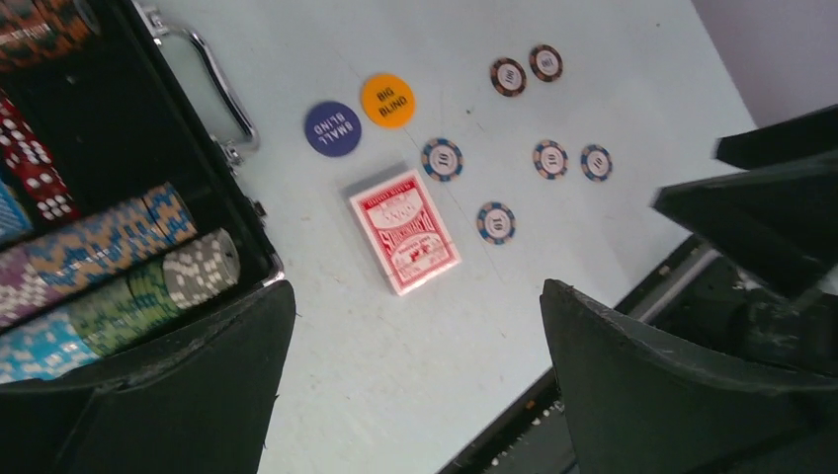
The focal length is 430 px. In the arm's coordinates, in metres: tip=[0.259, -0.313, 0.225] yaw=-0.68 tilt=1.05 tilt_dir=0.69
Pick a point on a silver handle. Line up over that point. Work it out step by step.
Silver handle: pixel (236, 147)
Going straight down, the gripper lands at: (332, 293)
Error right in the image ~ -0.079 m
Error up in the image ~ 0.111 m
Image right, in the arm's axes = (cos(yaw), sin(yaw)) = (cos(-0.68), sin(-0.68)) = (0.778, -0.629)
Image up, in the arm's axes = (-sin(yaw), cos(yaw)) = (0.629, 0.778)
Move = error right * image right + error up * image up = -0.079 * (0.778, -0.629) + 0.111 * (0.629, 0.778) = (0.008, 0.136) m
Goal = tip + move = (0.259, -0.313) + (0.008, 0.136) = (0.267, -0.177) m
Length of the move = sqrt(0.008**2 + 0.136**2) = 0.136 m
Lined up before moving (within 0.02 m)? 0.136 >= 0.02, so no
